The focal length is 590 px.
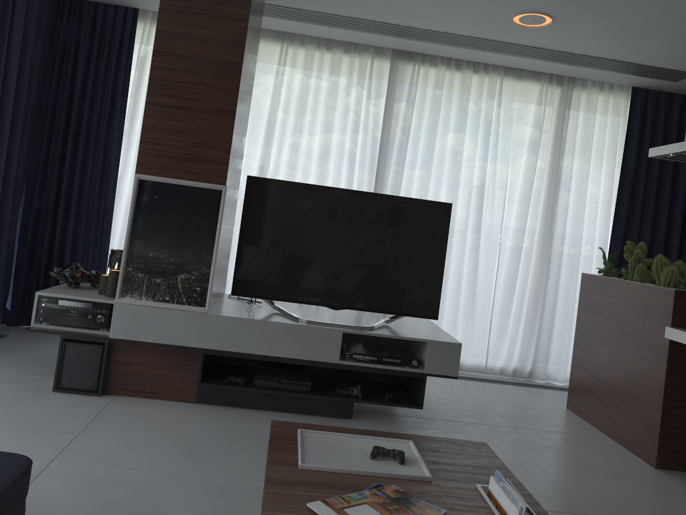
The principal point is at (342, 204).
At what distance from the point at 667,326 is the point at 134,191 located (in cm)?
297

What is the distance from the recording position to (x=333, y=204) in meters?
3.49

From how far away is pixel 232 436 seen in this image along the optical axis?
9.33 feet

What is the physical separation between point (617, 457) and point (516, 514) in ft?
6.83

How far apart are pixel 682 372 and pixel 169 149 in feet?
9.98

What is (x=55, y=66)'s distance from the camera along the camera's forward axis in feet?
15.0

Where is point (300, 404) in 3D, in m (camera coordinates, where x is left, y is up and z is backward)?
(0.24, -1.11, -3.29)

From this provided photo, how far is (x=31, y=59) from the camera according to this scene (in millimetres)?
4396

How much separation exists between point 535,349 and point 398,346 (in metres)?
1.77

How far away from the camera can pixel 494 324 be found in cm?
492

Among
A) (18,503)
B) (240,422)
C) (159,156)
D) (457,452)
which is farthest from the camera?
(159,156)

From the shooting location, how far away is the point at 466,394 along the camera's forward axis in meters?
4.20

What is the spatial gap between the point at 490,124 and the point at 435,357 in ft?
7.57

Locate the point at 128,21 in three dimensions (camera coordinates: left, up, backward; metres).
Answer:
(1.68, 1.44, -4.64)

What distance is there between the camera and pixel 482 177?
193 inches

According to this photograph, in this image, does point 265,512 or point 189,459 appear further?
point 189,459

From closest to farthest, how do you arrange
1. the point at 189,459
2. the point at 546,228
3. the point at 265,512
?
the point at 265,512 < the point at 189,459 < the point at 546,228

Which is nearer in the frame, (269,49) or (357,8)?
(357,8)

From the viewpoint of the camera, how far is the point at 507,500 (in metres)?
1.63

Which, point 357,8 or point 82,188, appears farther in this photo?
point 82,188

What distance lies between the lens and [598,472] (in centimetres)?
300

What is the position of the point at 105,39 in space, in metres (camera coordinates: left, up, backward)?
(1.86, 1.29, -4.63)

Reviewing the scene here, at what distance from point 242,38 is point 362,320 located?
72.0 inches
